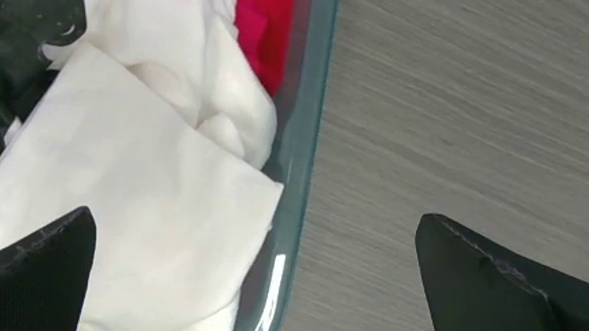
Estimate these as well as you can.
Query: How deep is the crumpled white t-shirt at (121, 155) relative to the fingertips, in the gripper's pointing direction?
Result: 3.1 in.
Query: find the forward offset of the grey-blue tub at (306, 155) from the fingertips along the approach axis
Result: 3.8 in.
Query: So if I just push forward from here, do I pass within 2 in of the crumpled white t-shirt at (121, 155)? True or false?
Result: False.
Query: Is the grey-blue tub at (306, 155) rightward of where the gripper currently is? True or false?
Result: True.
